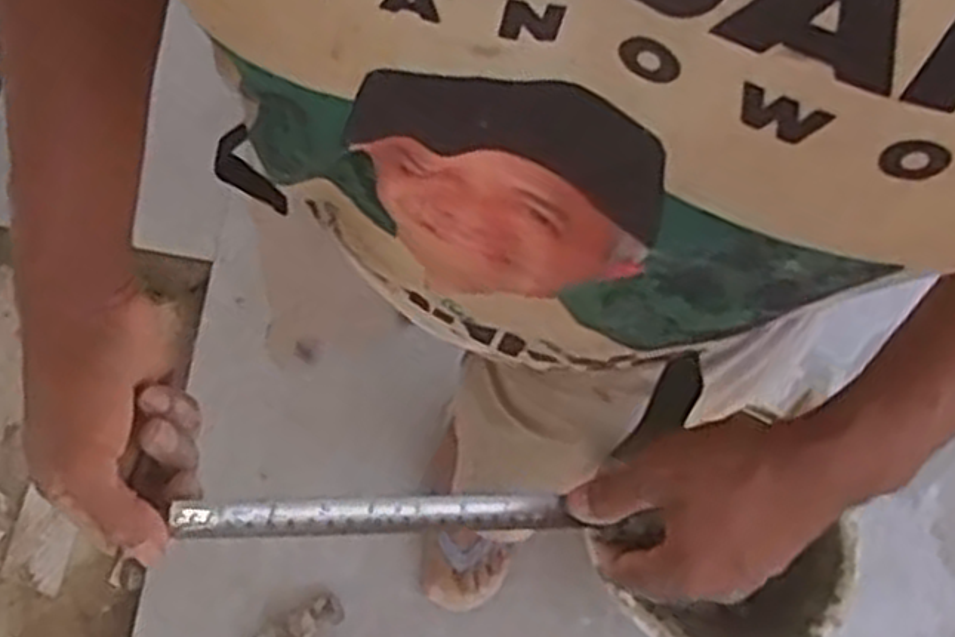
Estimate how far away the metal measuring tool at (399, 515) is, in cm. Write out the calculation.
Edge pixels: (168, 521), (568, 513)
Real size across the line of sight ≈ 19.2 cm
Apparent size = √((568 - 168)² + (521 - 513)²) = 400 px
Focal length ≈ 1110 px
Depth = focal length × real size / apparent size = 1110 × 19.2 / 400 = 53.3 cm
